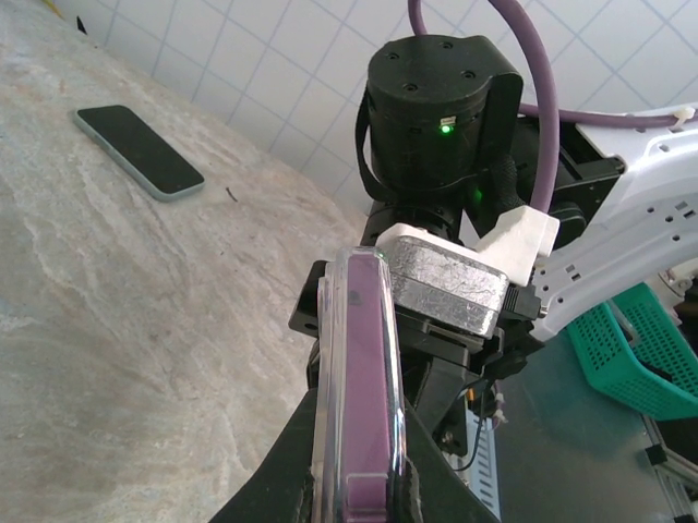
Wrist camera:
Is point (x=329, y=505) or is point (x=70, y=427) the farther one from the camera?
point (x=70, y=427)
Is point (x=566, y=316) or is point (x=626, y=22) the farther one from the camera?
point (x=626, y=22)
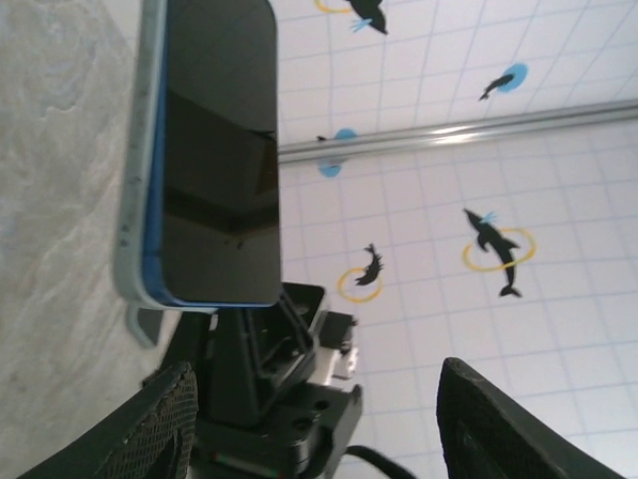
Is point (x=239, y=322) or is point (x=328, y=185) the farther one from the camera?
point (x=328, y=185)
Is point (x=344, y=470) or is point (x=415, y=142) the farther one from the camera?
point (x=415, y=142)
